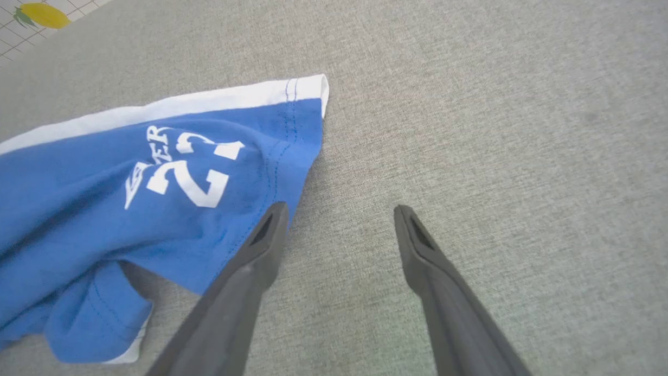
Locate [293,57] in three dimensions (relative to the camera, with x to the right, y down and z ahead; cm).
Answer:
(-2.5, -8.0, 16.3)

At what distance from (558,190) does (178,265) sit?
0.175 metres

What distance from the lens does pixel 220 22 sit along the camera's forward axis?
19.1 cm

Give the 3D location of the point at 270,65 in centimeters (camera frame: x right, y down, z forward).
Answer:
(-3.9, -7.6, 16.5)

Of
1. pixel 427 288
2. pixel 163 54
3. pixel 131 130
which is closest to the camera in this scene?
pixel 427 288

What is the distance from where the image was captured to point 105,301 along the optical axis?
0.397ft

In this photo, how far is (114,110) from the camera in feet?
0.569

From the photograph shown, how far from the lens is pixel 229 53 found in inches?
6.95

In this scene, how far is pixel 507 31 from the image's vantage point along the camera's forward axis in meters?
0.143

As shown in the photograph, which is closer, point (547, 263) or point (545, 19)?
point (547, 263)

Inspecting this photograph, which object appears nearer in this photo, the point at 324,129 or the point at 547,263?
the point at 547,263

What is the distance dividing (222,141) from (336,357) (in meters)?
0.116

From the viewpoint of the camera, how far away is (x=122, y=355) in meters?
0.125

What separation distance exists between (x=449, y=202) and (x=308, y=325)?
0.085 metres

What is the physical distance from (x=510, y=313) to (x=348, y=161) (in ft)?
0.311

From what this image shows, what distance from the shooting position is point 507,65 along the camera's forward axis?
13.7 cm

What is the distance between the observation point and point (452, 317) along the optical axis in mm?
64

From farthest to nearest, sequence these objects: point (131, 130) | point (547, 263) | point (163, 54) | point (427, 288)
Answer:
point (163, 54) > point (131, 130) > point (547, 263) > point (427, 288)

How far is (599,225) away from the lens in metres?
0.111

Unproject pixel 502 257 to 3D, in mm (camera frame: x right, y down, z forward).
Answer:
(72, 30, 114)

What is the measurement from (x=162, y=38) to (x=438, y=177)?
225 millimetres

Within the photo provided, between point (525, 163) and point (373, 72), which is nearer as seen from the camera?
point (525, 163)

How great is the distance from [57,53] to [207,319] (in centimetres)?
33.7
